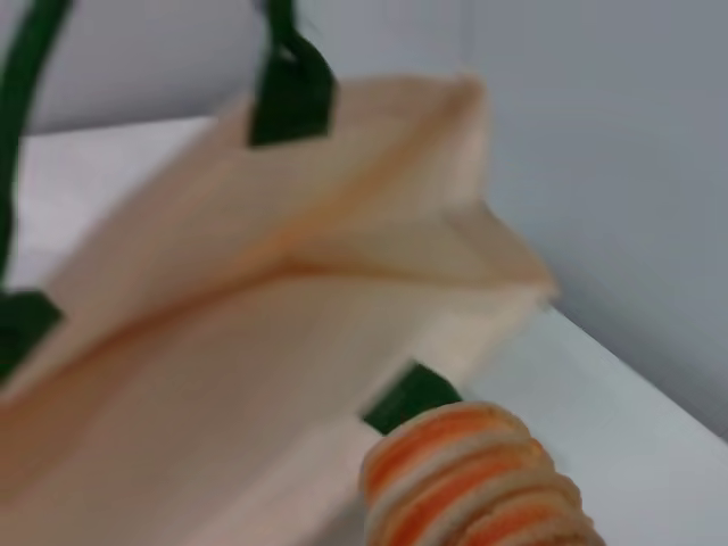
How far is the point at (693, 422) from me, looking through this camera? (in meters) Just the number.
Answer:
0.44
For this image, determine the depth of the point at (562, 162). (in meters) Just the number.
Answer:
0.52
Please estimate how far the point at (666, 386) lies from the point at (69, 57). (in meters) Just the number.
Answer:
0.58
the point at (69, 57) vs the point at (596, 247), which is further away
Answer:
point at (69, 57)
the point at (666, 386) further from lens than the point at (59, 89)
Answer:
Nope.
